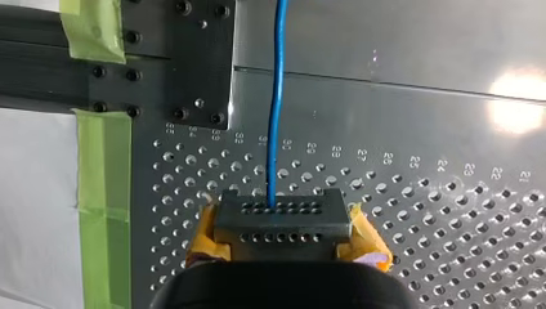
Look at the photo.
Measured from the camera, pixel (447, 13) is 11 inches away.
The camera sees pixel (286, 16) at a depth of 11 inches.
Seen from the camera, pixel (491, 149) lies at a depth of 11 inches.
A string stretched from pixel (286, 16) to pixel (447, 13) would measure 4 inches.
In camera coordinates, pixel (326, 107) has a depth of 12 inches.
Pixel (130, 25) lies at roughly 12 inches from the camera.
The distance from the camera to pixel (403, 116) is 12 inches.
